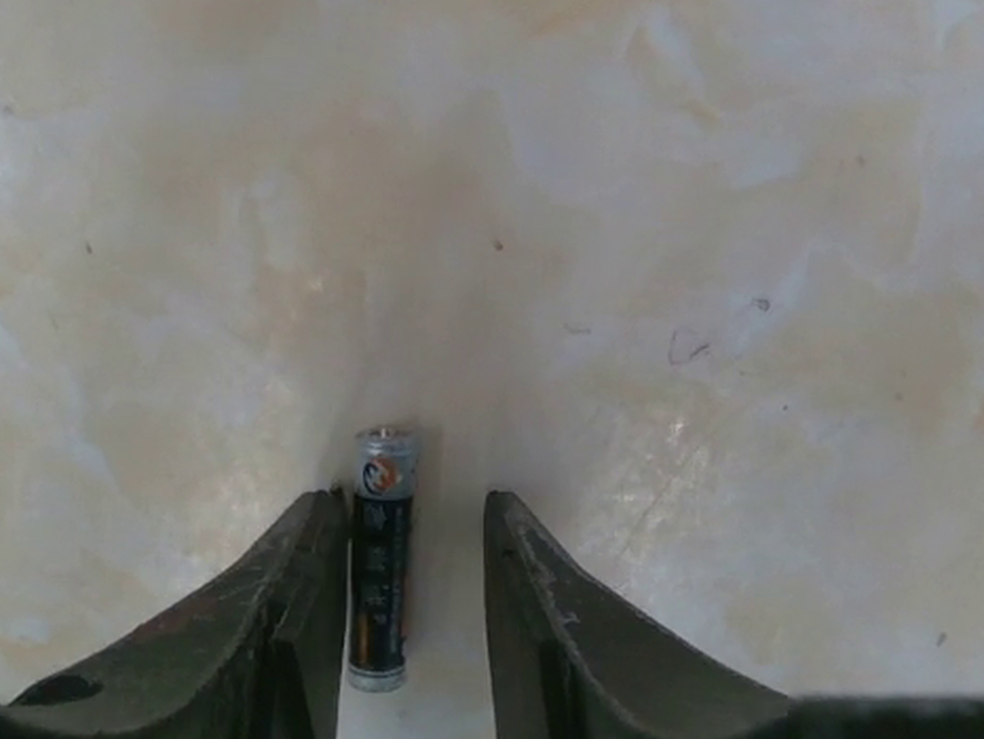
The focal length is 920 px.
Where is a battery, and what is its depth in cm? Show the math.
Position in the image: (385, 442)
Edges: (372, 691), (389, 428)
Span in pixels = √((389 - 372)² + (691 - 428)²) = 264 px
Actual span ≈ 4.5 cm
Distance from the camera = focal length × actual span / span in pixels = 920 × 4.5 / 264 = 15.7 cm
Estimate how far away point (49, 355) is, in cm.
14.9
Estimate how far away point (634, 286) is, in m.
0.15
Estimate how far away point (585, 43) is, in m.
0.14
